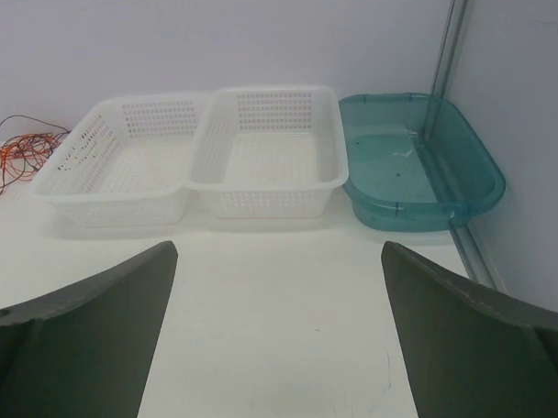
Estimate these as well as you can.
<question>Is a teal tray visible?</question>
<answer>Yes</answer>
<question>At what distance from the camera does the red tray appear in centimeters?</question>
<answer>No red tray in view</answer>
